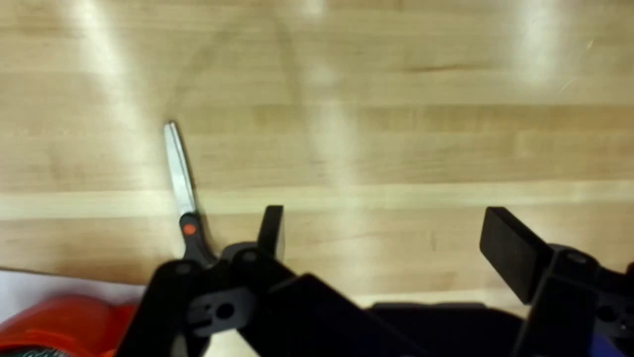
The nearer to the camera, of the surface at x=283, y=44 and the surface at x=338, y=182, is the surface at x=283, y=44.
Measured point to point, the surface at x=241, y=77 and the surface at x=29, y=169 are 0.202 m apart.
Measured from the camera, the surface at x=29, y=169 is 0.315 m away.
